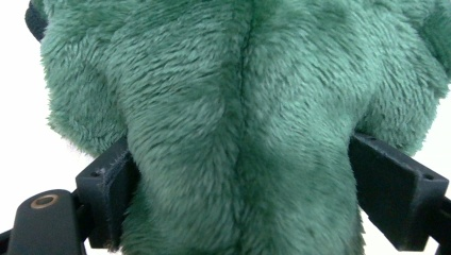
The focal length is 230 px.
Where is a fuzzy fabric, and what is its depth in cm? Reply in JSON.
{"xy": [238, 85], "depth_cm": 6.7}
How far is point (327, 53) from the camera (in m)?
0.068
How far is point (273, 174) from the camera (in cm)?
6.4
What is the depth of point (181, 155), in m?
0.066
